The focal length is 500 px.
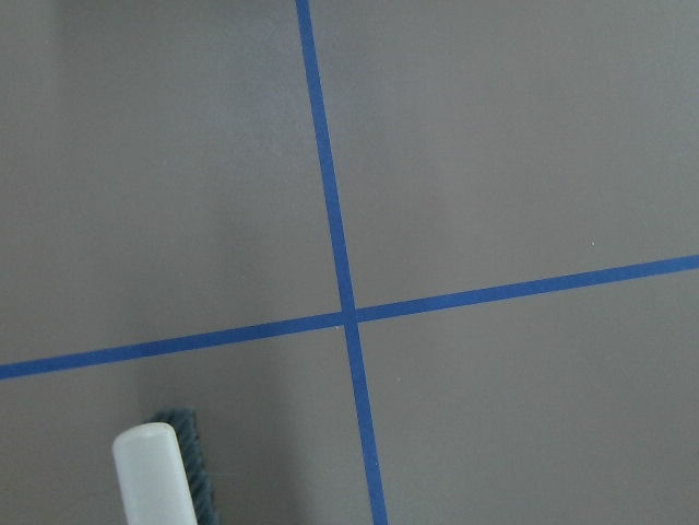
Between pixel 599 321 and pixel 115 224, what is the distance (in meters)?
0.354

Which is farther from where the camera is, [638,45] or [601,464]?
[638,45]

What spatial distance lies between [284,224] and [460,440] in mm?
196

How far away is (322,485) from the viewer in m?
0.346

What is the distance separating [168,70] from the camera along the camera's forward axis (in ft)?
1.231

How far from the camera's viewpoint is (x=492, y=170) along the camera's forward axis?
0.373m

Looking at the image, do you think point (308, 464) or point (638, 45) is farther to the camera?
point (638, 45)

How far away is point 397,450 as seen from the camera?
1.148 ft

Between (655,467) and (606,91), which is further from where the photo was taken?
(606,91)

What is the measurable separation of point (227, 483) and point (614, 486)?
267 millimetres

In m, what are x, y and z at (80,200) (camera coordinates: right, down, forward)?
(-0.195, -0.043, 0.364)

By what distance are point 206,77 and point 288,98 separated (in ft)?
0.207

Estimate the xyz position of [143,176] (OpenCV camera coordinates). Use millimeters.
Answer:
(-150, -61, 367)

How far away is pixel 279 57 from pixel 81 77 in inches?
5.78

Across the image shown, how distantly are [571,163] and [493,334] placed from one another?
140mm

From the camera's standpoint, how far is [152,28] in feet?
1.240

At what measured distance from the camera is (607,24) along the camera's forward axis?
1.269 feet

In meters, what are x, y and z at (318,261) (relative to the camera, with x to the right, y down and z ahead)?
(-0.023, 0.001, 0.363)

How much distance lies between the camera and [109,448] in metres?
0.346

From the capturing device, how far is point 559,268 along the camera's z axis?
366 mm

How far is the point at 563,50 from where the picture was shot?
384mm
